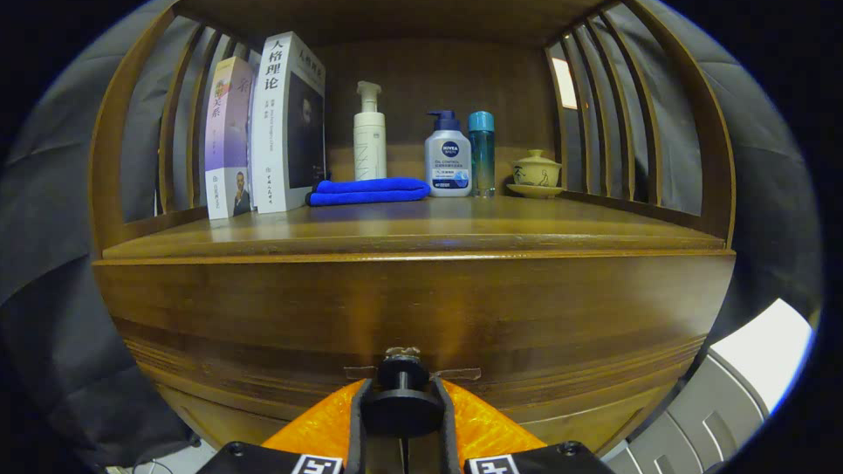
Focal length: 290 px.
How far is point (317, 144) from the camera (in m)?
0.36
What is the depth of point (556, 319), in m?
0.14
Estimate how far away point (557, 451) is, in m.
0.06
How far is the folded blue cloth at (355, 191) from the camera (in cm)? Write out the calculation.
Physical size ~ 13.7 cm
Endpoints: (311, 194), (431, 188)
Size in pixels = sqrt((431 - 311)**2 + (194 - 188)**2) = 120 px
Distance from the camera = focal length * physical size / size in pixels = 290 * 13.7 / 120 = 33.1 cm
